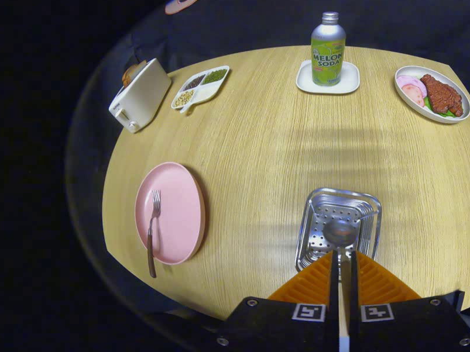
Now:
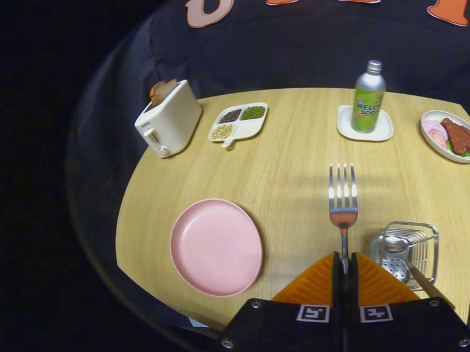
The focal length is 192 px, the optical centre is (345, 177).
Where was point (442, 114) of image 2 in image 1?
[423, 70]
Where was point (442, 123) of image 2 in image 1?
[421, 78]
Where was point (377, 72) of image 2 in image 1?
[334, 22]
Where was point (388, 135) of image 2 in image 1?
[353, 88]
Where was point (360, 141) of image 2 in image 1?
[319, 95]
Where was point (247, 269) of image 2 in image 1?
[193, 232]
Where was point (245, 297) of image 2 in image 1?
[194, 265]
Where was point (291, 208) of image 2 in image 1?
[235, 169]
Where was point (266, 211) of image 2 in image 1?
[212, 172]
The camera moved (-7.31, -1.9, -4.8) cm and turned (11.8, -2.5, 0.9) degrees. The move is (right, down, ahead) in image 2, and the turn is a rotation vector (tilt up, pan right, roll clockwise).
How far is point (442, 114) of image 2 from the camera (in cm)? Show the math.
In image 1: (423, 70)
Lens distortion: too large to triangulate
Depth by eye: about 48.4 cm
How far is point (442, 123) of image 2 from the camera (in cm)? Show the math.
In image 1: (421, 78)
Lens distortion: too large to triangulate
Depth by eye: about 46.9 cm
